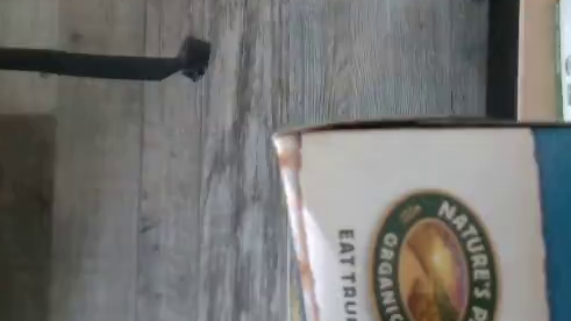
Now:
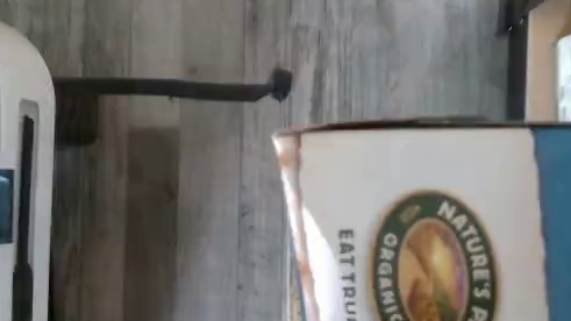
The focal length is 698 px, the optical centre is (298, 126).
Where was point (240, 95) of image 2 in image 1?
[140, 72]
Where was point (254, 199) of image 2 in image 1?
[158, 210]
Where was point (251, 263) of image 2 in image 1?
[154, 296]
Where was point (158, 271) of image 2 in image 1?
[25, 310]
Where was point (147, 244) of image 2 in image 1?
[9, 273]
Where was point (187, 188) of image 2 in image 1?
[67, 197]
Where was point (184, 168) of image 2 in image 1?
[62, 168]
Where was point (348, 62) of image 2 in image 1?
[284, 29]
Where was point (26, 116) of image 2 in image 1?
out of view
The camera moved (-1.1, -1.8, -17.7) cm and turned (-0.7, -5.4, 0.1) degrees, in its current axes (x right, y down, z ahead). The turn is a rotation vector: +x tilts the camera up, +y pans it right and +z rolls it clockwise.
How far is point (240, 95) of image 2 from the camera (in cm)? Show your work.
Same point in image 1: (140, 72)
Lens distortion: small
With the camera's turn undone = (140, 72) rotated by (0.7, 5.4, -0.1) degrees = (208, 65)
Disparity in x = 208 − 240 = -32 px
Pixels from centre = 208 − 298 = -90 px
Depth = (focal length × move right − pixels from centre × move ahead) / disparity = (698 × (-1.1) − (-90) × (-17.7)) / (-32) = (-767.8 − 1593) / (-32) = -2360.8 / (-32) = 73.8 cm
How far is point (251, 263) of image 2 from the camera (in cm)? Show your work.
Same point in image 1: (154, 296)
Lens distortion: small
With the camera's turn undone = (154, 296) rotated by (0.7, 5.4, -0.1) degrees = (222, 285)
Disparity in x = 222 − 251 = -29 px
Pixels from centre = 222 − 298 = -76 px
Depth = (focal length × move right − pixels from centre × move ahead) / disparity = (698 × (-1.1) − (-76) × (-17.7)) / (-29) = (-767.8 − 1345.2) / (-29) = -2113 / (-29) = 72.9 cm
